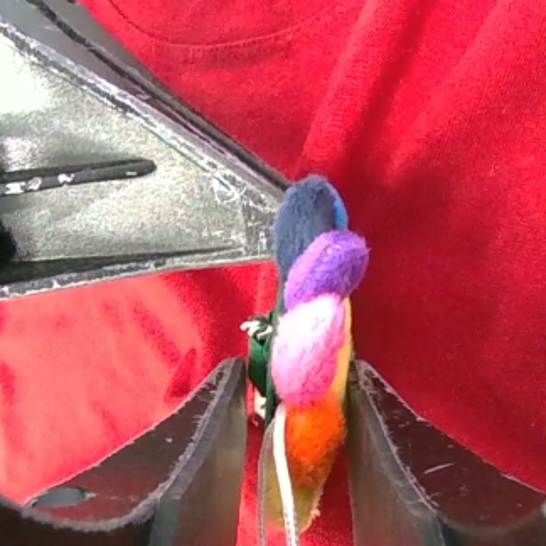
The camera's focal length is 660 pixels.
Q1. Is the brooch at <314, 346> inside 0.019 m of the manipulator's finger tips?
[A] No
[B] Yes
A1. [A]

